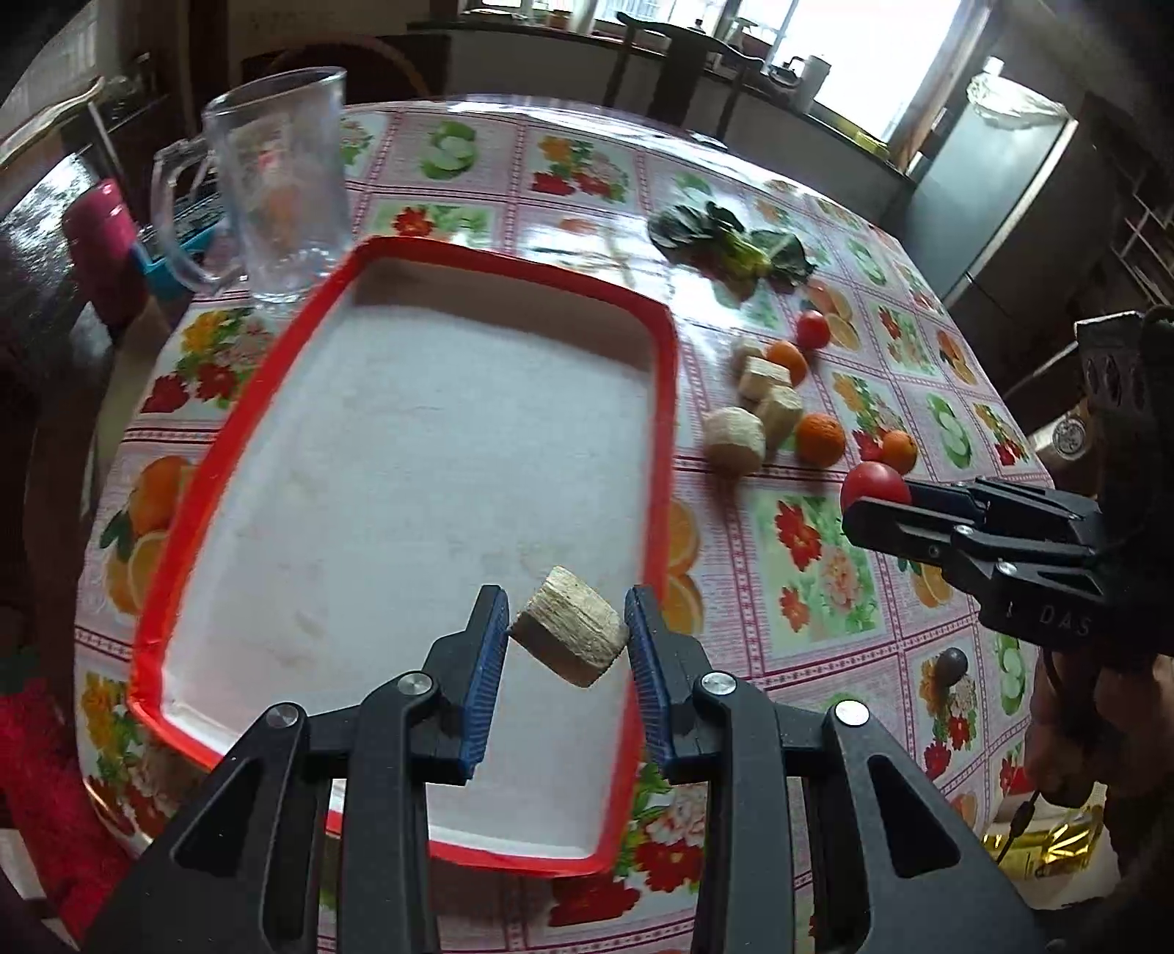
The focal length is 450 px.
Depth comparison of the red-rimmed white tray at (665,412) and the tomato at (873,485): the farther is the red-rimmed white tray.
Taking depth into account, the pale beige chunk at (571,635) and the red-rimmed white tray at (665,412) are 15 cm apart.
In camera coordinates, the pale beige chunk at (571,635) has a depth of 11 cm.
